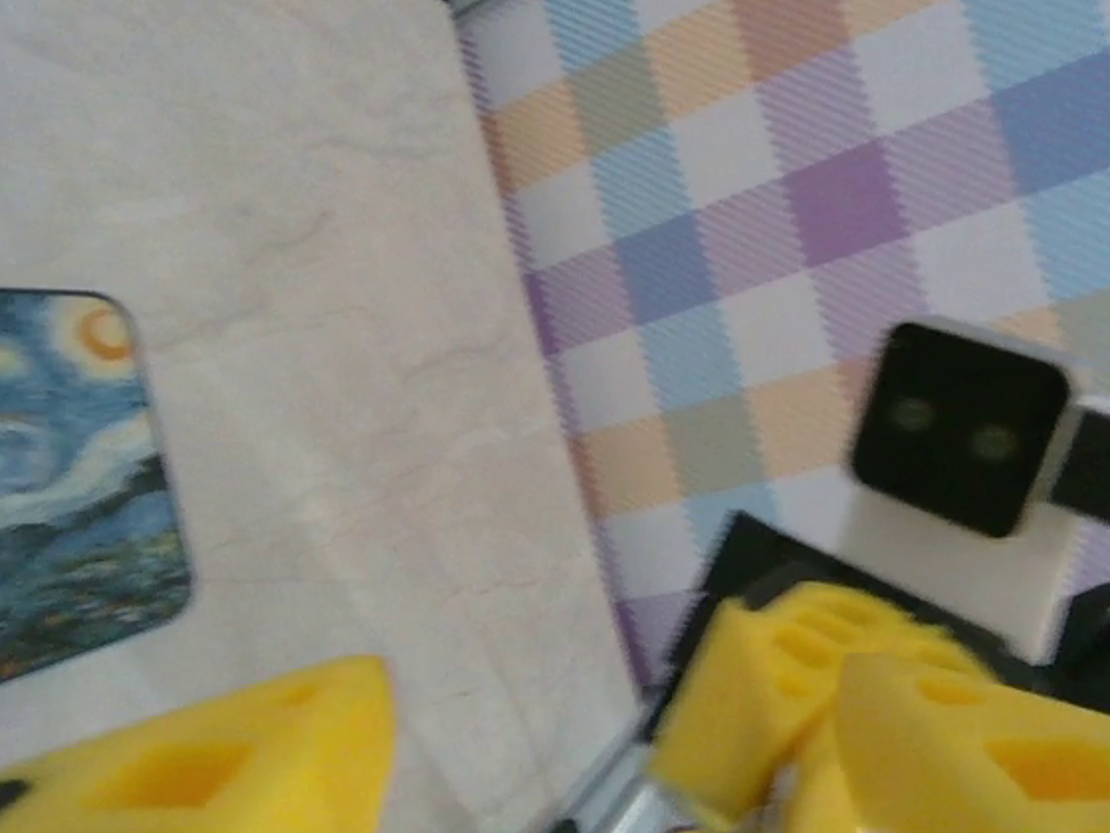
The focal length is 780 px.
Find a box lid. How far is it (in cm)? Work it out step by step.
Position in the image: (64, 478)
Edges: (89, 292), (89, 651)
Size in the image = 651 - 292 = 359 px
Real size ≈ 13.0 cm
Distance from the camera = focal length × real size / size in the image = 780 × 13.0 / 359 = 28.2 cm
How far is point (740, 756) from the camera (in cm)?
11.0
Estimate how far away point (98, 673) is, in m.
0.33
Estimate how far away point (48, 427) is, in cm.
26.7
